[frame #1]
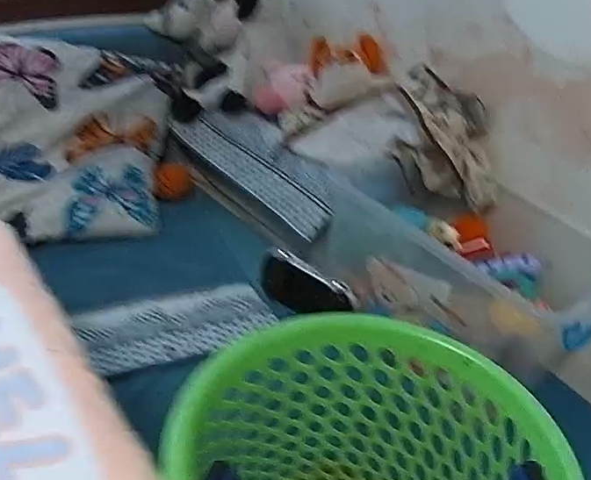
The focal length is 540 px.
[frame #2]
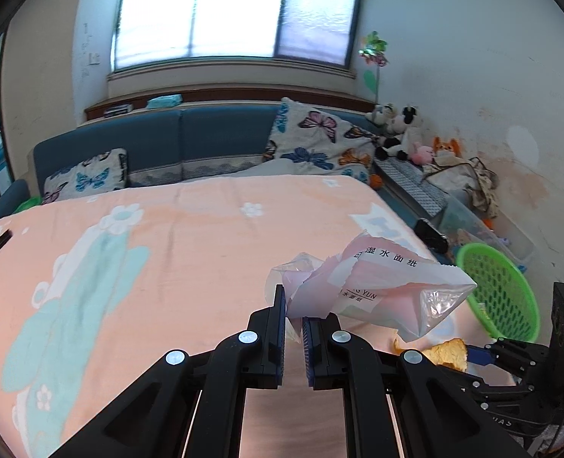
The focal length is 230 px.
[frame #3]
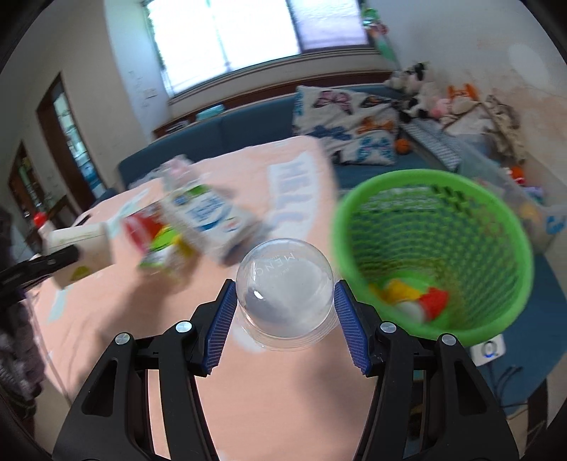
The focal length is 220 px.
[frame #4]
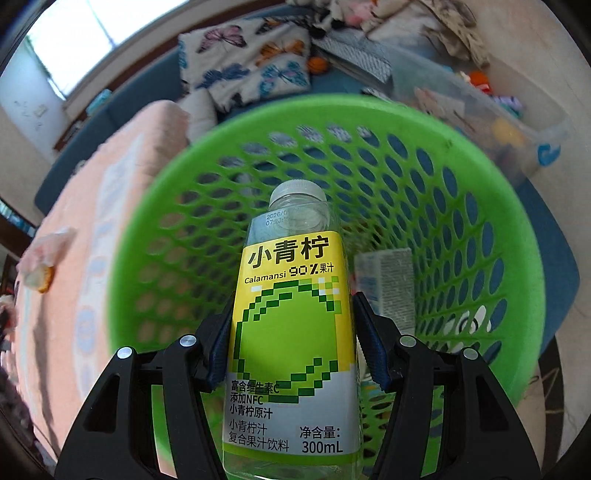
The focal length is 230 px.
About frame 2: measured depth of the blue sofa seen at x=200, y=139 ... 105.6cm
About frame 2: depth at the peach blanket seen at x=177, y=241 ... 32.8cm
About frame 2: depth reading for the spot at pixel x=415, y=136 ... 107.6cm
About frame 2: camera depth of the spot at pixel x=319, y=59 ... 160.1cm
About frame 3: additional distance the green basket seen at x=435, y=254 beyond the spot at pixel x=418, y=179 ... 5.8cm
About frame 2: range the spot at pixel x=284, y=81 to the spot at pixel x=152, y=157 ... 119.1cm
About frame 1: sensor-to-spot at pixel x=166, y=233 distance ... 108.2cm
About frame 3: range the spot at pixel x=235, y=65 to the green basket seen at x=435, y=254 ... 211.3cm
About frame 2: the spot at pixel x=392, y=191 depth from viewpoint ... 117.9cm
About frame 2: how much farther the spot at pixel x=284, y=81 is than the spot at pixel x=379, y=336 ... 135.7cm
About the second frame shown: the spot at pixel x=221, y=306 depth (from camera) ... 25.5cm
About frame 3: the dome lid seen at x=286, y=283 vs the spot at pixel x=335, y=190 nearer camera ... the dome lid seen at x=286, y=283
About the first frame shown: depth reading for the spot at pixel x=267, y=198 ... 104.7cm
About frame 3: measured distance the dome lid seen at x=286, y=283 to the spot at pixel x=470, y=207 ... 32.8cm
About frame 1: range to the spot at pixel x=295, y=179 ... 101.8cm
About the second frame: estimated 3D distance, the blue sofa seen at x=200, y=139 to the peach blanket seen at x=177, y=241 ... 89.9cm
